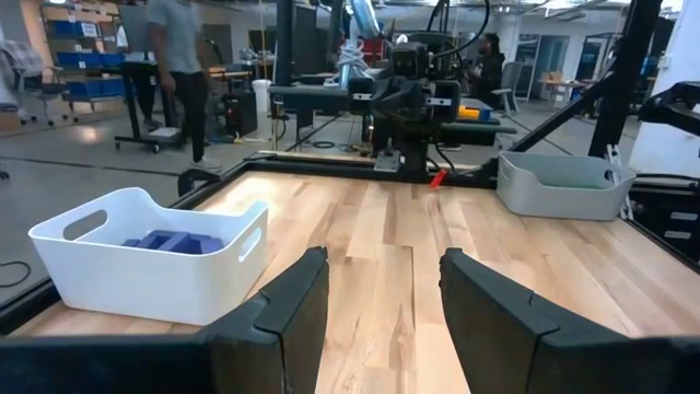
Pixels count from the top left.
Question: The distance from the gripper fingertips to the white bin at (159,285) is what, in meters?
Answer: That's about 0.28 meters.

